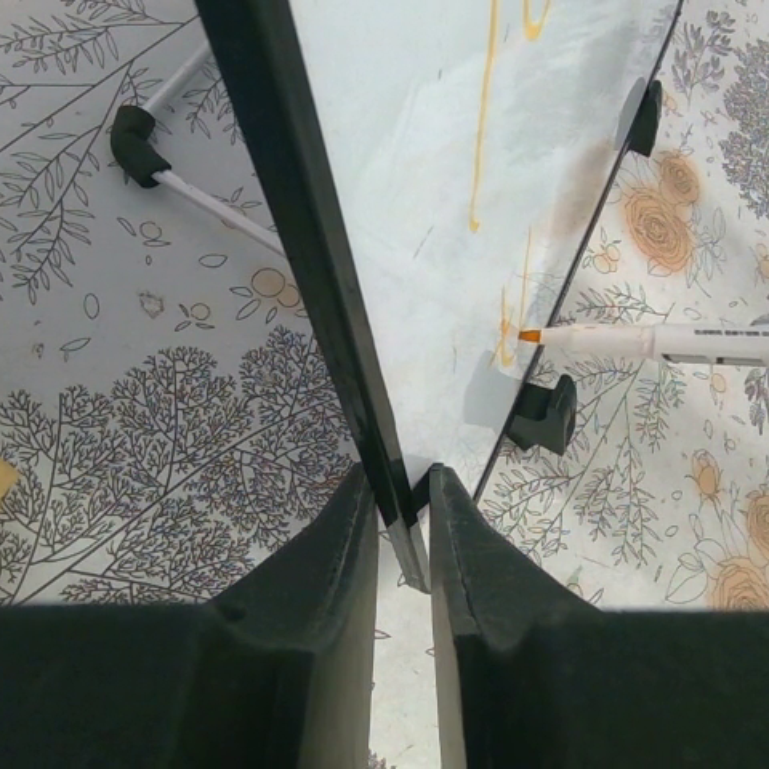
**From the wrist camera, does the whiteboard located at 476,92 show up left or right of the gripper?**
My answer: right.

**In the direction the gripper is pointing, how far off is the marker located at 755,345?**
About 3.8 centimetres along the axis.

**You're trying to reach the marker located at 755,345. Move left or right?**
Pretty sure it's right.

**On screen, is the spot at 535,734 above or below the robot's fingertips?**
In the photo, the spot at 535,734 is below the robot's fingertips.

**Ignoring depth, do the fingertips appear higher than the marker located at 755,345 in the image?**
No.

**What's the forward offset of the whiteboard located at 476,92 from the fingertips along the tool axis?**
Around 1.3 centimetres forward.

